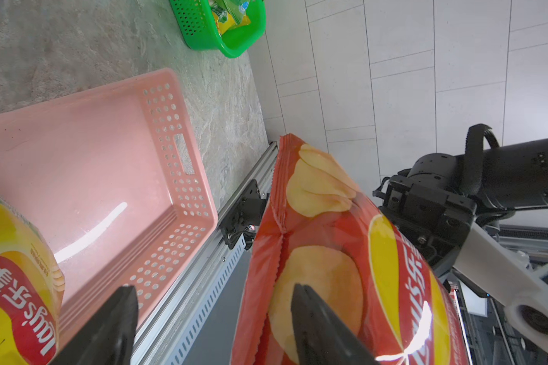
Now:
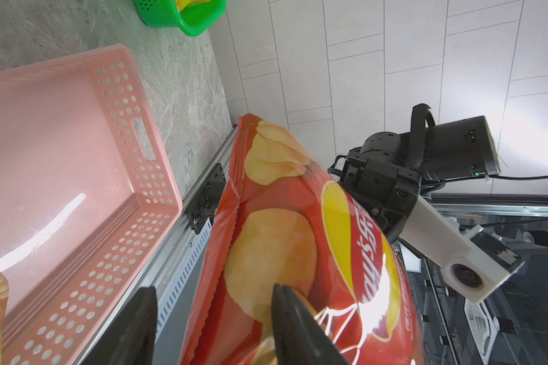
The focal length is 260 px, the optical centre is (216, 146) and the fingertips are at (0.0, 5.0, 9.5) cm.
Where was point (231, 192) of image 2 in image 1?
[272, 220]
